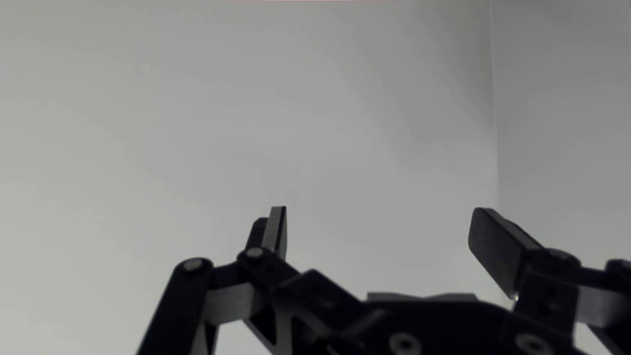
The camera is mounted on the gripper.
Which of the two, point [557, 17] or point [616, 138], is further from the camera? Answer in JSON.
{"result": "point [557, 17]"}
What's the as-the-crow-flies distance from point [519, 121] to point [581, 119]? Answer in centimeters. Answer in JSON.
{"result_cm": 15.5}
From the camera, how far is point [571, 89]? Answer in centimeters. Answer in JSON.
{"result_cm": 68.8}
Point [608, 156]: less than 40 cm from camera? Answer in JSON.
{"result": false}
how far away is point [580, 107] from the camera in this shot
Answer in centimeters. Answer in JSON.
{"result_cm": 67.4}
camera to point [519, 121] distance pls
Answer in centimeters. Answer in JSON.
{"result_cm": 61.6}
